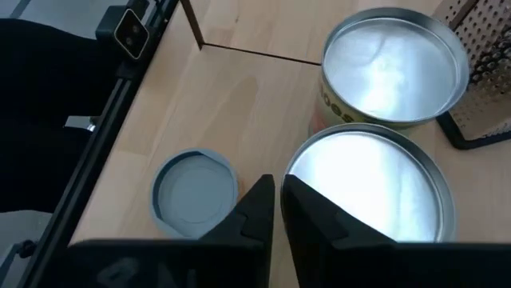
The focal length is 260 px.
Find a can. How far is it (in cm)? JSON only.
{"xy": [357, 162], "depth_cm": 10.8}
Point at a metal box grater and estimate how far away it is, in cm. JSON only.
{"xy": [477, 18], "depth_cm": 19.9}
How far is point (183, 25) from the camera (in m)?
0.340
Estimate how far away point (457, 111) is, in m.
0.240
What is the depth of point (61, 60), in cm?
52.7
